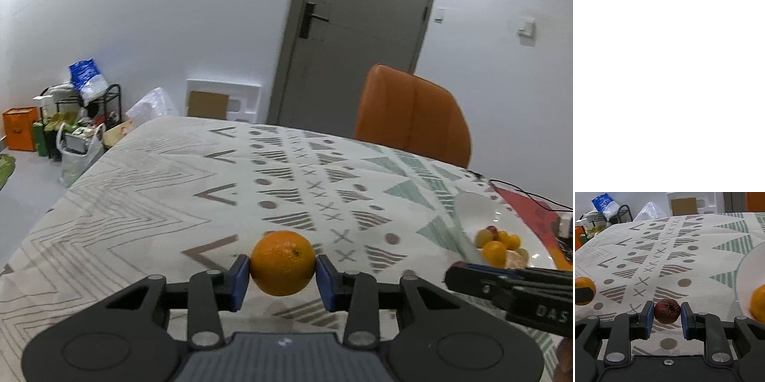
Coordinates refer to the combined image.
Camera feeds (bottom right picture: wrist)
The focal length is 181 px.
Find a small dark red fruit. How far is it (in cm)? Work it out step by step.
Position in the image: (667, 311)
Endpoints: (667, 299), (667, 324)
Size in the image = 324 - 299 = 25 px
Physical size ≈ 1.8 cm
Depth = focal length * physical size / size in the image = 181 * 1.8 / 25 = 13.0 cm
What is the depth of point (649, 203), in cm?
163.1
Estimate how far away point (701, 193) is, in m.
1.54
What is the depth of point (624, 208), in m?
1.88
